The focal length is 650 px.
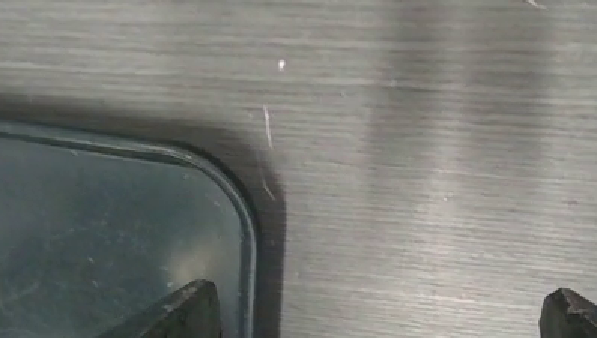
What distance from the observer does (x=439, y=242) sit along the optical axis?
25.2 cm

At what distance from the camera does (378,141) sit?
9.90 inches

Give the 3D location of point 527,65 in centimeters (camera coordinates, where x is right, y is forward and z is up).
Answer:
(8.2, 22.7, 3.7)

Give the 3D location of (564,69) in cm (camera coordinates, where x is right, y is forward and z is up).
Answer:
(9.5, 22.3, 3.6)

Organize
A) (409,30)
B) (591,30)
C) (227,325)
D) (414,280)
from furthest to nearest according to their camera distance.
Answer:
(227,325) → (414,280) → (409,30) → (591,30)

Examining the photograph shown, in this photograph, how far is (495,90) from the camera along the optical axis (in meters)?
0.233

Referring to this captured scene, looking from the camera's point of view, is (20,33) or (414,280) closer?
(414,280)

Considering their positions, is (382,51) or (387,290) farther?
(387,290)

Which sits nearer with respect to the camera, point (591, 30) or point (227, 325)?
point (591, 30)

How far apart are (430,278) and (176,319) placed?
6.12 inches

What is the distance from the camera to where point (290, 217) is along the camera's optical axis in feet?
0.887

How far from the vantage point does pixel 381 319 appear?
0.879 ft

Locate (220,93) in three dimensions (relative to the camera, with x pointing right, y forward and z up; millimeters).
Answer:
(-30, 268, 29)

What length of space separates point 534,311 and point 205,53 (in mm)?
165

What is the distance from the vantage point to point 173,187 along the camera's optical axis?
0.283 meters

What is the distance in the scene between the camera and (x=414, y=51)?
23.9cm

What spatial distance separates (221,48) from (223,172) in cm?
5.0

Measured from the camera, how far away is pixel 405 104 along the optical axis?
9.64 inches

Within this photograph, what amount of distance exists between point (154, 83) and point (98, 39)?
0.093ft

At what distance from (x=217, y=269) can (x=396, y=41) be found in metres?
0.123

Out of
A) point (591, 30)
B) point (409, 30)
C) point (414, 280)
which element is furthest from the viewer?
point (414, 280)

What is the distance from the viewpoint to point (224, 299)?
288 millimetres

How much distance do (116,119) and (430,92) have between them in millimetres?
132
